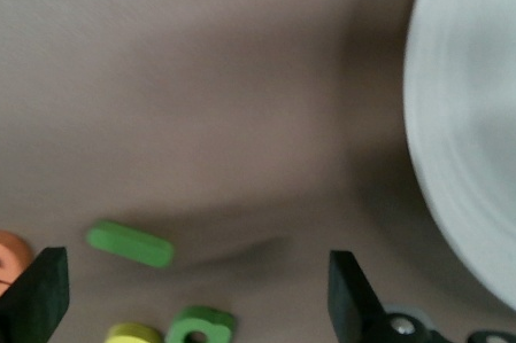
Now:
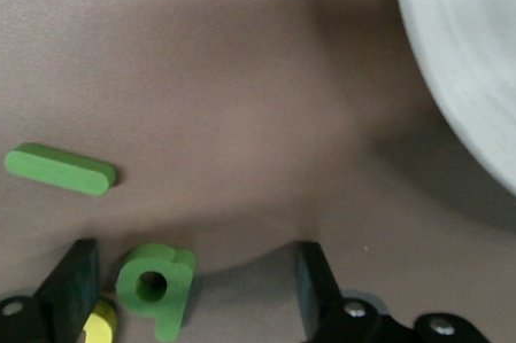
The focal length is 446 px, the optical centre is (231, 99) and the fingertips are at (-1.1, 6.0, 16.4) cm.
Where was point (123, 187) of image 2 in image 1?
[180, 261]
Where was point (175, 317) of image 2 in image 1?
out of view
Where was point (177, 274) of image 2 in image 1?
[216, 332]
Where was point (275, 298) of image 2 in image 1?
out of view
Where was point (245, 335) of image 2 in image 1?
out of view
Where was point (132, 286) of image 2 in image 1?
[179, 342]
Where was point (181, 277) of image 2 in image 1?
[219, 335]
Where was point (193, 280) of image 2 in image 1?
[230, 339]
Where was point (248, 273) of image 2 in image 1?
[275, 335]
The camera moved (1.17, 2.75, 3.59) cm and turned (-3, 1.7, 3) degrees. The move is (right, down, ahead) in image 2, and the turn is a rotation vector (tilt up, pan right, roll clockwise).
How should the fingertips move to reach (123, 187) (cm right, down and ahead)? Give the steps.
Same point in image 1: (180, 261)
Lens distortion: small
With the camera's turn undone = (180, 261) rotated by (3, -1.7, -3) degrees = (175, 238)
Shift in x = 175 - 123 = 52 px
Pixels from centre = 175 - 231 = -56 px
Depth = (focal length * move right - pixels from centre * move ahead) / shift = (446 * 1.17 - (-56) * 3.59) / 52 = (521.82 - (-201.04)) / 52 = 722.86 / 52 = 13.9 cm
Right of the camera = (x - centre x) * depth / focal length = (123 - 231) * 13.9 / 446 = -3.4 cm
Down from the camera = (y - centre y) * depth / focal length = (187 - 99) * 13.9 / 446 = 2.7 cm
From the fingertips = (right, down, depth) - fingertips = (-3.4, 2.7, 13.9) - (-1.1, 6.0, 16.4) = (-2.3, -3.3, -2.5) cm
Between the fingers? no
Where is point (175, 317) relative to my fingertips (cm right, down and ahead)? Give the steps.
Same point in image 1: out of view, so can't triangulate
Depth by eye ~ 14.8 cm
Right of the camera = (x - centre x) * depth / focal length = (175 - 231) * 14.8 / 446 = -1.9 cm
Down from the camera = (y - centre y) * depth / focal length = (317 - 99) * 14.8 / 446 = 7.2 cm
From the fingertips = (right, down, depth) - fingertips = (-1.9, 7.2, 14.8) - (-1.1, 6.0, 16.4) = (-0.8, 1.2, -1.6) cm
Between the fingers? maybe
